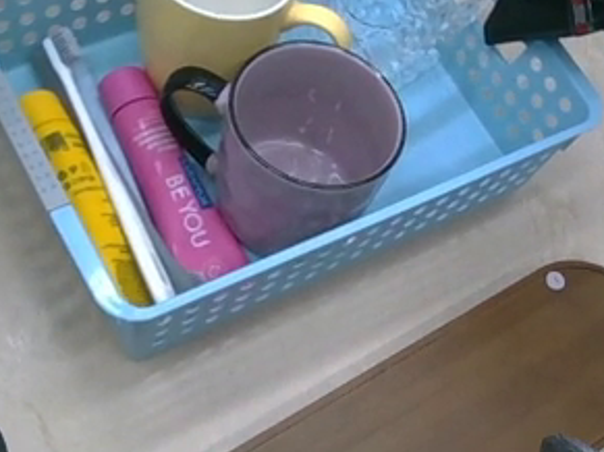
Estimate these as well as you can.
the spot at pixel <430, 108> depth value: 0.57 m.
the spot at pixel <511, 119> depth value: 0.55 m.
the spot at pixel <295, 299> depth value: 0.50 m.
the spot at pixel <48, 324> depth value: 0.46 m.
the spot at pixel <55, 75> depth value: 0.50 m.
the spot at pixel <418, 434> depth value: 0.45 m.
